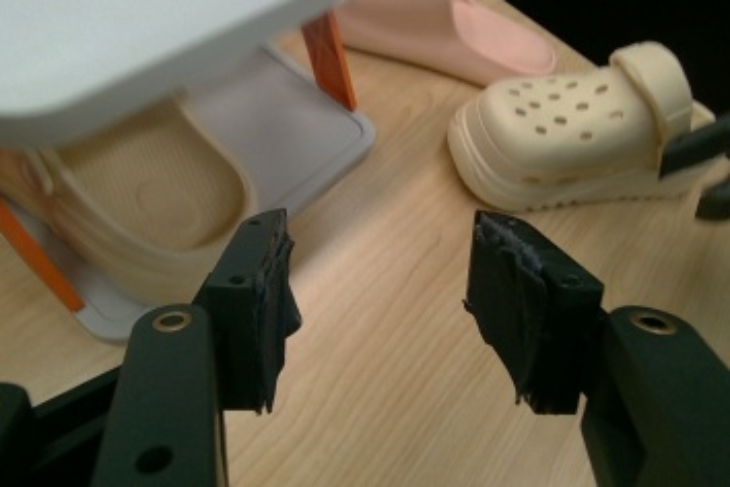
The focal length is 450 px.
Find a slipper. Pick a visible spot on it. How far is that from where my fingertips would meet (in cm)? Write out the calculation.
Where the fingertips would meet: at (376, 247), depth ≈ 11.2 cm
Slipper: at (559, 139), depth ≈ 31.2 cm
Ahead = object depth − fingertip depth = 31.2 − 11.2 = 20.0 cm
Right of the fingertips ≈ 14.7 cm
Down from the fingertips ≈ -7.2 cm
Total distance = √(ahead² + right² + down²) = √(20.0² + 14.7² + (-7.2)²) = 25.8 cm
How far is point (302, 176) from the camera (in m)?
0.312
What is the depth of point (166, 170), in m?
0.251
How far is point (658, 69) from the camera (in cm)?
30.9
